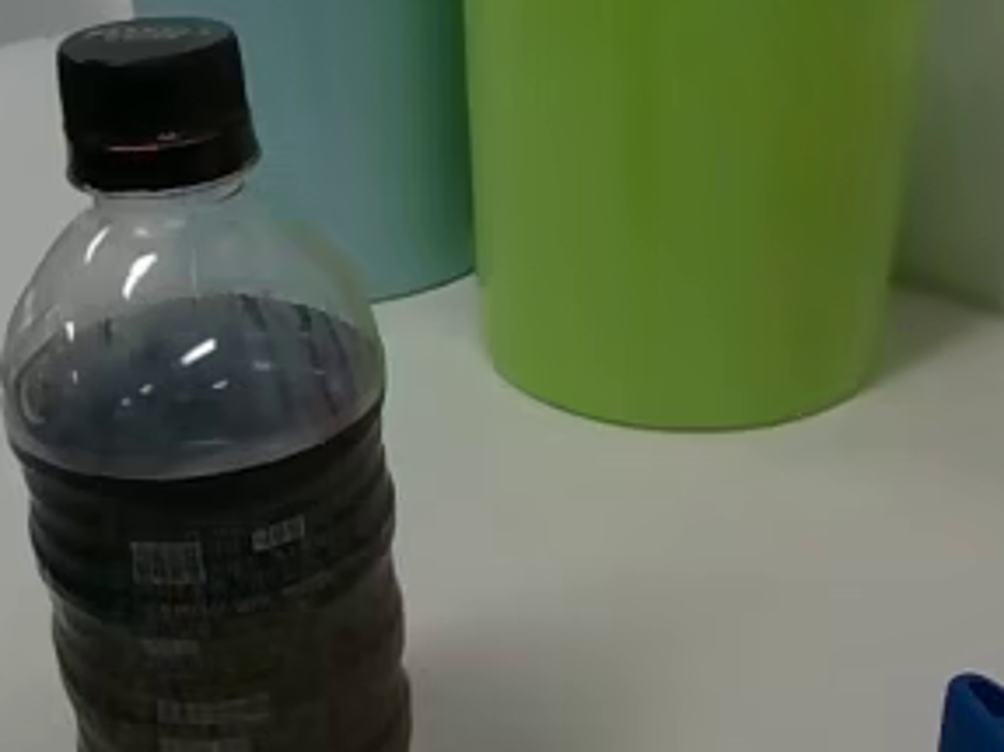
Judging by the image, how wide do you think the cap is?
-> 0.029 m
